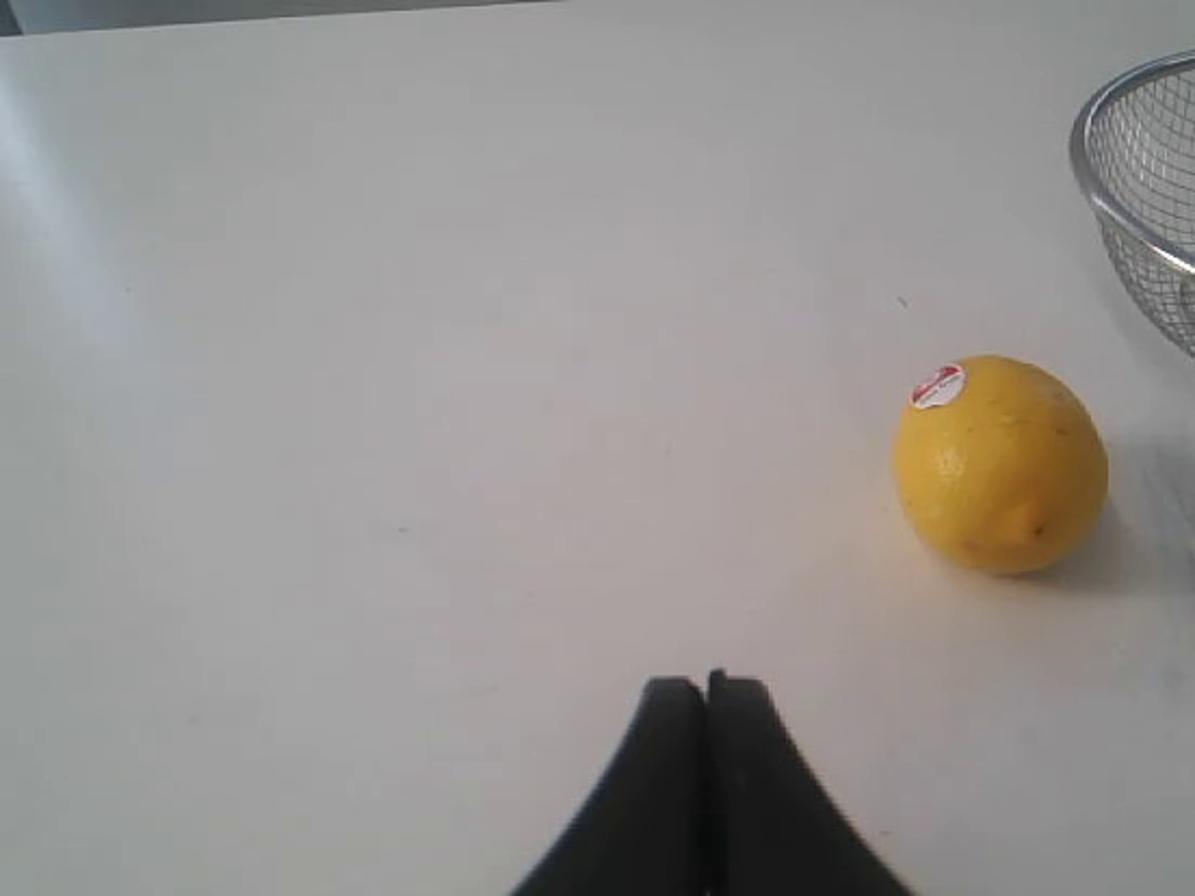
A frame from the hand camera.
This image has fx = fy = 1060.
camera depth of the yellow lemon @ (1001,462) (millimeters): 266
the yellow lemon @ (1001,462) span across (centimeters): 5.3
